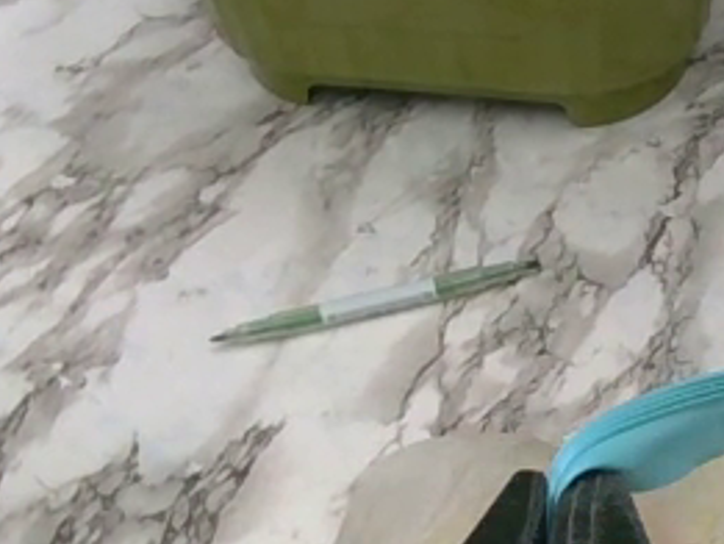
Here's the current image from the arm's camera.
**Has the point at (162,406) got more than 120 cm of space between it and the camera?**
no

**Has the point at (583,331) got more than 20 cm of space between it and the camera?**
yes

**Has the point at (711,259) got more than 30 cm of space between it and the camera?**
yes

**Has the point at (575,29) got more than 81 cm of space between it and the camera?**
no

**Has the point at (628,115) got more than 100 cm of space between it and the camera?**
no

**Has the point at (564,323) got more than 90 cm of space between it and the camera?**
no

